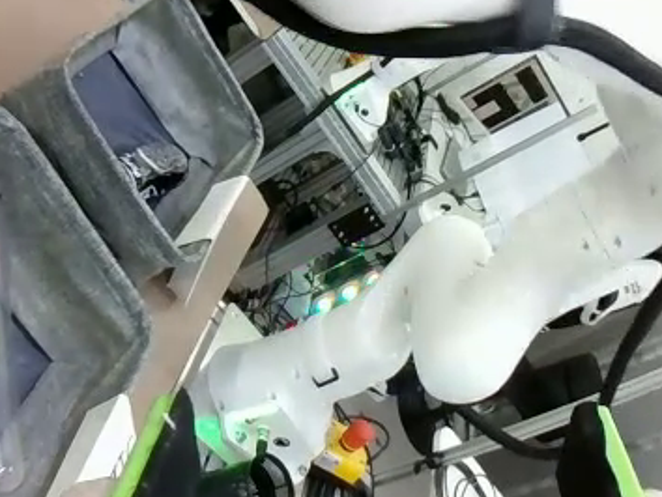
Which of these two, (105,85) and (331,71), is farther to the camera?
(331,71)

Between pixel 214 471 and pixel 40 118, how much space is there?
0.497 m

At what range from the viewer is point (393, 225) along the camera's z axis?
2.000 meters

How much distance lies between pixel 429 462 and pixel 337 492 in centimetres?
21.7

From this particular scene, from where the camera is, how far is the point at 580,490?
0.401 feet

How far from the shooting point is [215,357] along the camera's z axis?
86.8 cm

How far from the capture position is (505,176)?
1.953 meters

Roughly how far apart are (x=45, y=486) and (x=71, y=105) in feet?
0.913

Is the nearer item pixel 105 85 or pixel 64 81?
pixel 64 81

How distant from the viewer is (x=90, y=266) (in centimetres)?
47.6

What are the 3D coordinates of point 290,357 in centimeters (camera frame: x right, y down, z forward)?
(-4.9, 13.3, 81.1)

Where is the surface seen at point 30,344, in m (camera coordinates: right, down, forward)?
(-0.233, 0.073, 0.486)

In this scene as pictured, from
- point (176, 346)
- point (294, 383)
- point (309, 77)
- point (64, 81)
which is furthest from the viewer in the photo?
point (309, 77)

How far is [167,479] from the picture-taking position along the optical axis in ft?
0.398

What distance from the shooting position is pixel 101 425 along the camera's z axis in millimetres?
421

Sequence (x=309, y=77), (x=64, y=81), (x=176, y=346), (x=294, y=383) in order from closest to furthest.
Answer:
(x=64, y=81)
(x=176, y=346)
(x=294, y=383)
(x=309, y=77)

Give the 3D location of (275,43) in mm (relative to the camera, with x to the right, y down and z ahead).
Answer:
(-147, -542, 1729)

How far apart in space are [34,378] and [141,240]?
0.145 meters

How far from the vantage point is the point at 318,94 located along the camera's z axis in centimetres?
179.8

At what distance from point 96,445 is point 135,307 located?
0.119 m

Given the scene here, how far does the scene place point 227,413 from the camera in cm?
84.5

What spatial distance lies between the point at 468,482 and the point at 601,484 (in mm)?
1173

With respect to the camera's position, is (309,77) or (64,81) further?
(309,77)
